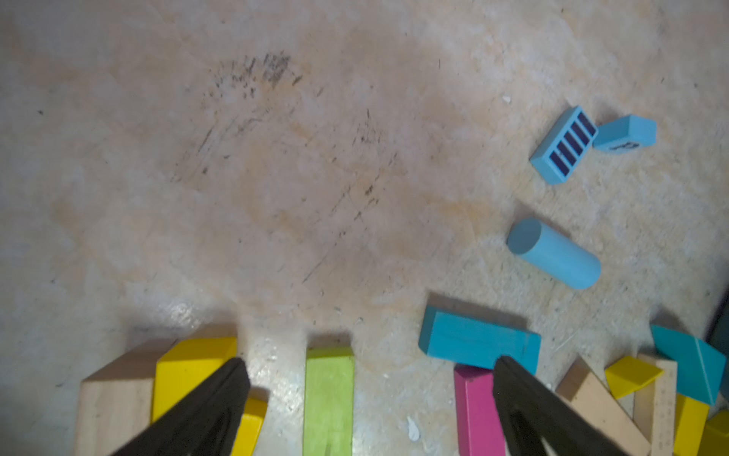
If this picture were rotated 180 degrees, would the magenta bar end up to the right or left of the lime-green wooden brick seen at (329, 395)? Left
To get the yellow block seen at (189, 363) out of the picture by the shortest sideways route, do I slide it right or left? Left
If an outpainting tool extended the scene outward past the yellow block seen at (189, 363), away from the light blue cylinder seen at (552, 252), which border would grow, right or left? Left
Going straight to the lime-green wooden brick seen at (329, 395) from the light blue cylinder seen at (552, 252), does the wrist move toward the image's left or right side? Left
